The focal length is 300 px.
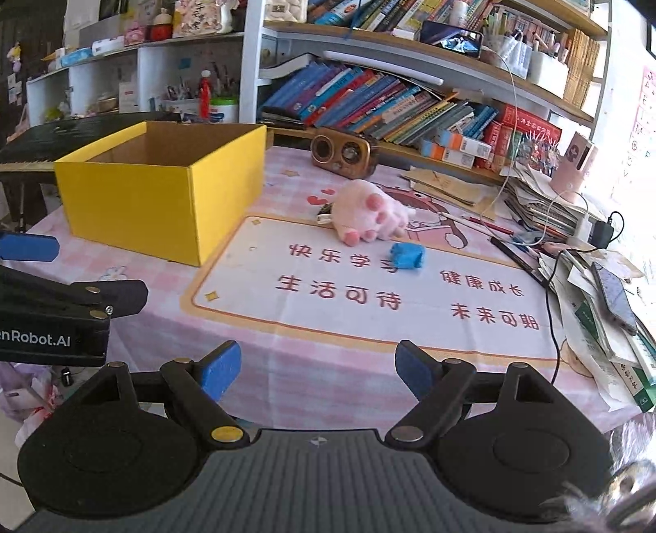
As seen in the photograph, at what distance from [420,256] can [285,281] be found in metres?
0.17

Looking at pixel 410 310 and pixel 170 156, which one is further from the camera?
pixel 170 156

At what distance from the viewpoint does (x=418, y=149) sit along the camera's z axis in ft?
2.40

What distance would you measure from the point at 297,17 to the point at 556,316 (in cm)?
79.8

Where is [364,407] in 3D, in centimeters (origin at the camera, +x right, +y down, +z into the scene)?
(4.8, 13.2, 27.8)

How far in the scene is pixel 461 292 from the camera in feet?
1.15

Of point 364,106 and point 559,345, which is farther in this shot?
point 364,106

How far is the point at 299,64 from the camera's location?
2.089ft

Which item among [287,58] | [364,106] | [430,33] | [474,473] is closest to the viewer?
[474,473]

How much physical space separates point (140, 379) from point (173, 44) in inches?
42.24

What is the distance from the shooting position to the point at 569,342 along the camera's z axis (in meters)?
0.29

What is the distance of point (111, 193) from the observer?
0.925 ft

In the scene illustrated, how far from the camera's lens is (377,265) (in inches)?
14.60

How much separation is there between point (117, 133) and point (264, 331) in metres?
0.40

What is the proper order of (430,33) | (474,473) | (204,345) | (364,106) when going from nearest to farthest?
1. (474,473)
2. (204,345)
3. (430,33)
4. (364,106)

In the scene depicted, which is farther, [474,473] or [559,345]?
[559,345]

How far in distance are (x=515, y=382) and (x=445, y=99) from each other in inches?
31.26

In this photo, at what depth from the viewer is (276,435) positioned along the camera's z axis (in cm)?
5.5

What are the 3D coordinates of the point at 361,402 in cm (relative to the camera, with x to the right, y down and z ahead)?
(4.4, 12.5, 27.4)

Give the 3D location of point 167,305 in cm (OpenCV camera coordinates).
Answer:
(-14.7, 3.3, 27.7)

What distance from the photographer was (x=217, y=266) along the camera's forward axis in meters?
0.33

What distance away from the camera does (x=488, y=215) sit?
1.814 feet

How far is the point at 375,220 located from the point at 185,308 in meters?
0.24
